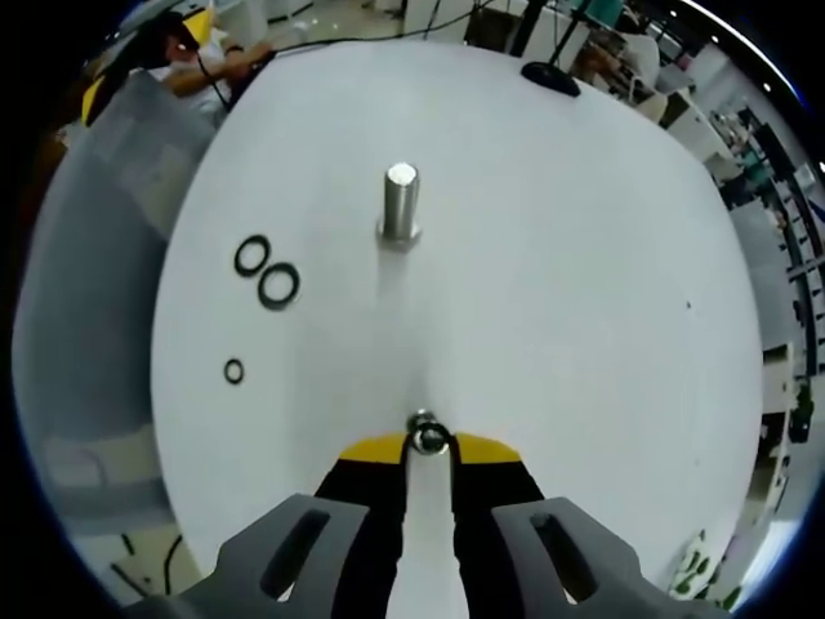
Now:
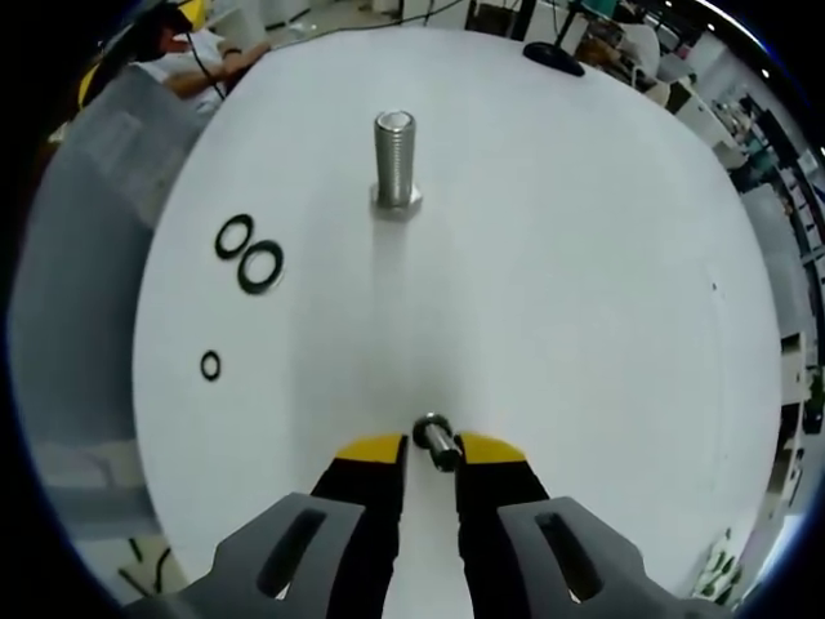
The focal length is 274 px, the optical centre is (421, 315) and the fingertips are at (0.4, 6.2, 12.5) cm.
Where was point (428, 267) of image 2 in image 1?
[427, 289]
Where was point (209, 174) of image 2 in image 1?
[220, 188]
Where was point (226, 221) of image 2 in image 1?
[243, 240]
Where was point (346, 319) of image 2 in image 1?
[354, 335]
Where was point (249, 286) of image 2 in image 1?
[268, 303]
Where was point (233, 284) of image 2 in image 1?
[253, 300]
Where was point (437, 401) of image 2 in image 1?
[433, 405]
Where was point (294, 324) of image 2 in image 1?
[310, 338]
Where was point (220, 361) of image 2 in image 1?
[243, 368]
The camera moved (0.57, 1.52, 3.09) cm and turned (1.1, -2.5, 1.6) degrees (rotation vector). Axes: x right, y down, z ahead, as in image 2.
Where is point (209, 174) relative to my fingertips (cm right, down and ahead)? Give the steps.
Same point in image 1: (220, 188)
Lens distortion: too large to triangulate
Depth by eye ≈ 16.2 cm
Right of the camera ≈ -18.7 cm
Down from the camera ≈ -12.4 cm
Offset = (right, down, depth) - fingertips = (-18.7, -12.4, 16.2) - (0.4, 6.2, 12.5) = (-19.1, -18.6, 3.7) cm
Between the fingers? no
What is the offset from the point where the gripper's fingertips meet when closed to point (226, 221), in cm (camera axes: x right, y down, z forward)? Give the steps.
Same point in image 1: (243, 240)
Lens distortion: too large to triangulate
Depth by eye ≈ 15.1 cm
Right of the camera ≈ -14.0 cm
Down from the camera ≈ -6.8 cm
Offset = (right, down, depth) - fingertips = (-14.0, -6.8, 15.1) - (0.4, 6.2, 12.5) = (-14.4, -13.0, 2.6) cm
Between the fingers? no
